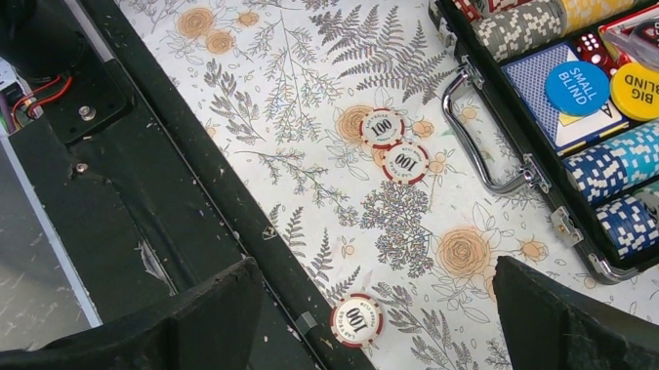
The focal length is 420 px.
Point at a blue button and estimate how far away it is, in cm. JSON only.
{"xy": [578, 79], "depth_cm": 34.2}
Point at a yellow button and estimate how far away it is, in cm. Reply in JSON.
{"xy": [641, 86], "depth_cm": 33.2}
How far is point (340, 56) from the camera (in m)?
0.408
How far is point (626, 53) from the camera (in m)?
0.352
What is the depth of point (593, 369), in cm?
8.0
